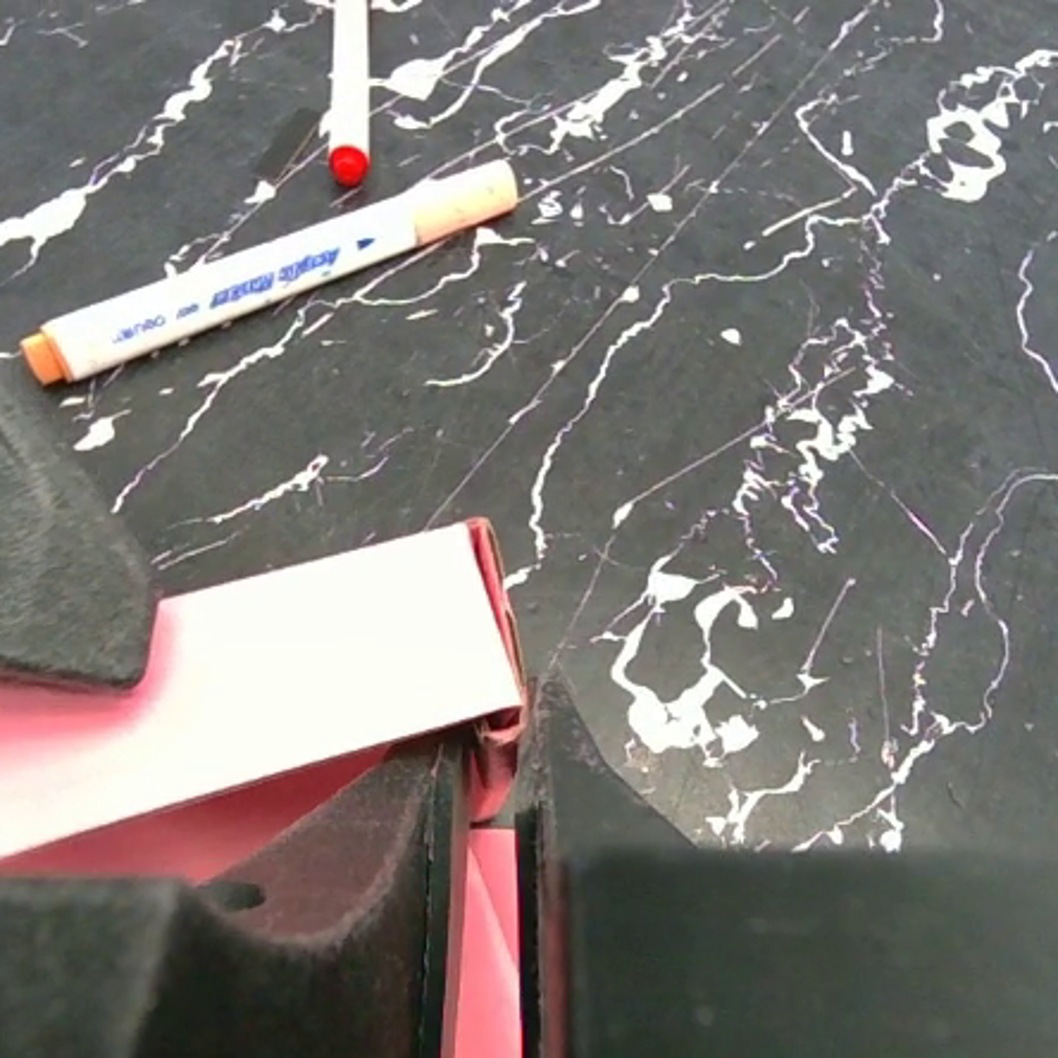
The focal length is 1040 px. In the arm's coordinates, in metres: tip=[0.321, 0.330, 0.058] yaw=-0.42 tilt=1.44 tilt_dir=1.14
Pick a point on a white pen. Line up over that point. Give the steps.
White pen: at (103, 334)
Spot straight below the gripper: (495, 704)
Gap right in the picture ≈ -0.083 m
Gap up in the picture ≈ 0.099 m
Picture right, in the arm's axes = (cos(yaw), sin(yaw)) = (cos(-0.42), sin(-0.42)) = (0.913, -0.408)
Picture up, in the arm's axes = (-sin(yaw), cos(yaw)) = (0.408, 0.913)
Move = gap right × picture right + gap up × picture up = -0.083 × (0.913, -0.408) + 0.099 × (0.408, 0.913) = (-0.035, 0.124) m
New position = tip + move = (0.321, 0.330) + (-0.035, 0.124) = (0.286, 0.454) m
Distance to move = √((-0.035)² + 0.124²) = 0.129 m
Lined up before moving (within 0.02 m)? 0.129 ≥ 0.02, so no
